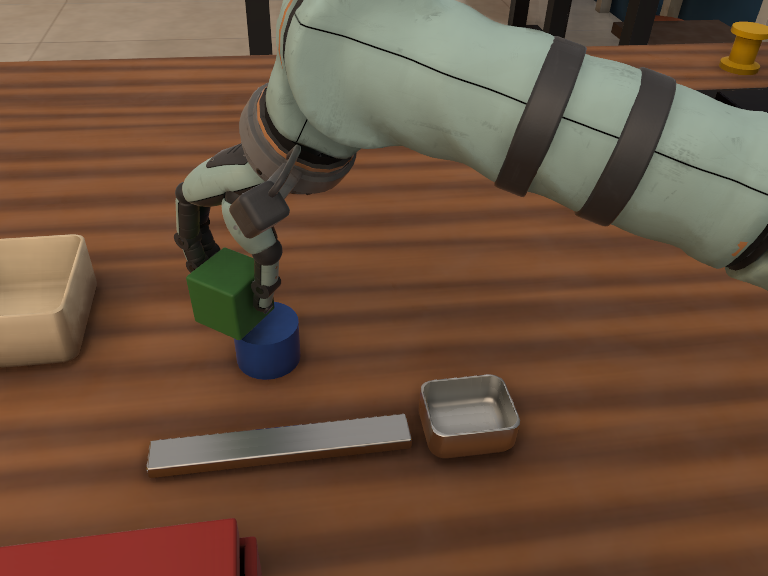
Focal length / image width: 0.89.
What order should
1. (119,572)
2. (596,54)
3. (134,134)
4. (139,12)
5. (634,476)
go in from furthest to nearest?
(139,12), (596,54), (134,134), (634,476), (119,572)

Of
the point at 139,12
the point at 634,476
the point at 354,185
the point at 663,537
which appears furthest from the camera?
the point at 139,12

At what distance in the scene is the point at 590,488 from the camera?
1.443 ft

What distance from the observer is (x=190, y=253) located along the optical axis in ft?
1.509

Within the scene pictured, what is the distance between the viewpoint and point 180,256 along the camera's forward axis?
620mm

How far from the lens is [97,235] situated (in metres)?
0.641

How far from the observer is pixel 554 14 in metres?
2.491

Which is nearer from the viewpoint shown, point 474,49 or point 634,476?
point 474,49

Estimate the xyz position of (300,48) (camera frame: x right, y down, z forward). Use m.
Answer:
(-0.035, -0.101, 0.290)

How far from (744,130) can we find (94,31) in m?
3.617

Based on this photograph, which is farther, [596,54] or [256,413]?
[596,54]

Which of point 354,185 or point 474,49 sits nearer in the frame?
point 474,49

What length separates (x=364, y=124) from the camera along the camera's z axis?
12.41 inches

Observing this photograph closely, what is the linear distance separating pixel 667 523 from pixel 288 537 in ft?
0.758

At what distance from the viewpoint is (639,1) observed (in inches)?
75.34

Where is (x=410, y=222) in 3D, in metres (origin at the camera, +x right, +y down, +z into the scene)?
(0.026, -0.064, 0.676)

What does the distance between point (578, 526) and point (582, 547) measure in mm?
14

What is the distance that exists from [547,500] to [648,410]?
0.381 ft

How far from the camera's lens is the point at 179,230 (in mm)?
449

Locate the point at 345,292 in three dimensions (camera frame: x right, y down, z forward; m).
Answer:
(-0.033, 0.004, 0.587)

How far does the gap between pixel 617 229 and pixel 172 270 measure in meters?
0.425

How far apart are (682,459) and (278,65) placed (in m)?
0.359

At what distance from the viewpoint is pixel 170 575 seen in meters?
0.309
